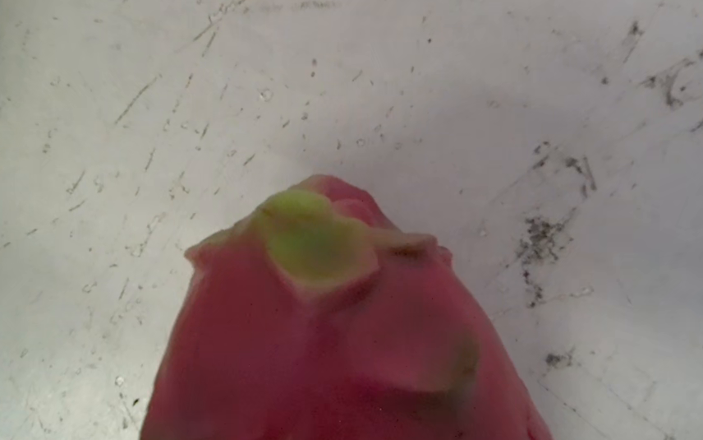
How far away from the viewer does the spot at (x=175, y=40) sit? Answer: 0.181 m
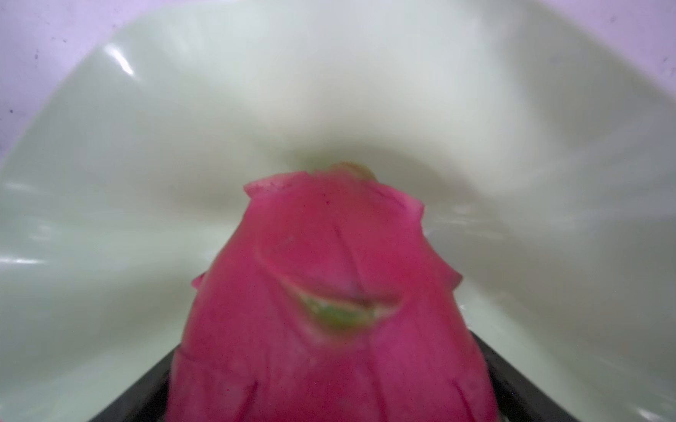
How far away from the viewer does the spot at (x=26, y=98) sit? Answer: 0.119 m
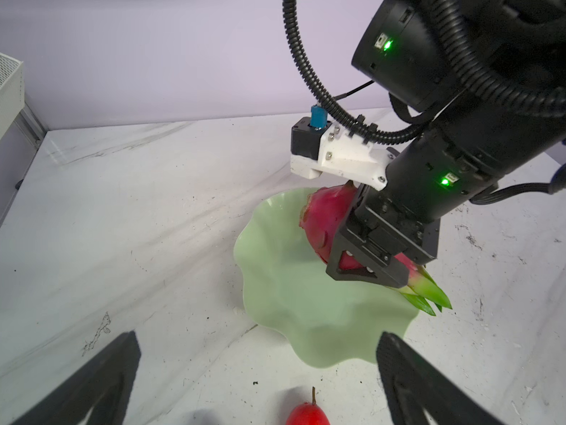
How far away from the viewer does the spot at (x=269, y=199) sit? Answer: 0.353 m
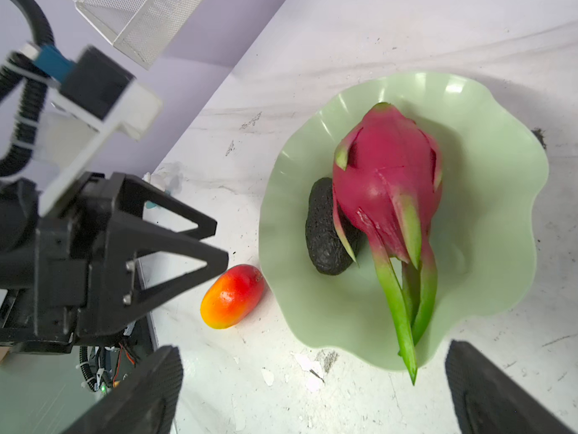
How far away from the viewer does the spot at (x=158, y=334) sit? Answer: 0.416 m
